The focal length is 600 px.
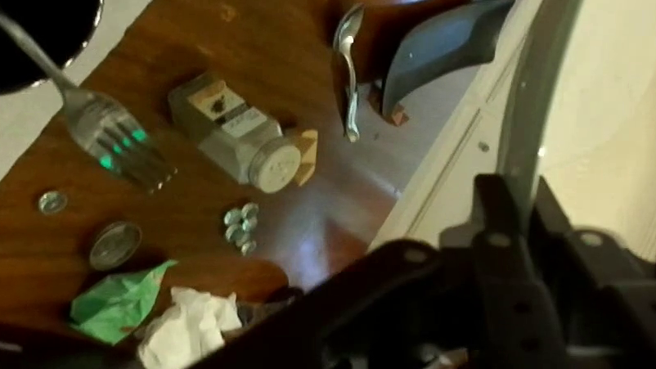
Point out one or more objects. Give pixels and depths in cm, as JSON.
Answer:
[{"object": "tray", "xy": [446, 46], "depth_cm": 73.2}, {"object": "fork", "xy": [114, 135], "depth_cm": 27.9}, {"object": "jar", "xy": [225, 130], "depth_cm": 43.0}, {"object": "plate", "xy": [631, 57], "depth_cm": 18.7}]

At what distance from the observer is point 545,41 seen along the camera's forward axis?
14.3cm

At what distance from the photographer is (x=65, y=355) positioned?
48.7 centimetres

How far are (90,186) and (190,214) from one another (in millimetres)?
121

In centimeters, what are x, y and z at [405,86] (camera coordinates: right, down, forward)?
(9.4, -12.0, 72.1)

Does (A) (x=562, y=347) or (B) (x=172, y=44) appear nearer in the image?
(A) (x=562, y=347)

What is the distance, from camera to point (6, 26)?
27.1 centimetres

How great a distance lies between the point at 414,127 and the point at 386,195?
120mm

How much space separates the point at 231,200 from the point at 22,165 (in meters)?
0.22

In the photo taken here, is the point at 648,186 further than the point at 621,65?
Yes

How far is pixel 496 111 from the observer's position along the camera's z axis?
2.08 m

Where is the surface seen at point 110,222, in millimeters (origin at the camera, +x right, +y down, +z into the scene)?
(-167, 28, 491)

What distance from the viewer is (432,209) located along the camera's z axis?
2.14 meters

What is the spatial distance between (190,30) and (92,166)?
0.12m

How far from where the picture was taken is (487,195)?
15.1 cm

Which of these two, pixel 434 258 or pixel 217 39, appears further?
pixel 217 39

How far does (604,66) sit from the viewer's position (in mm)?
182

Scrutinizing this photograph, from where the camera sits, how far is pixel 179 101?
455 mm
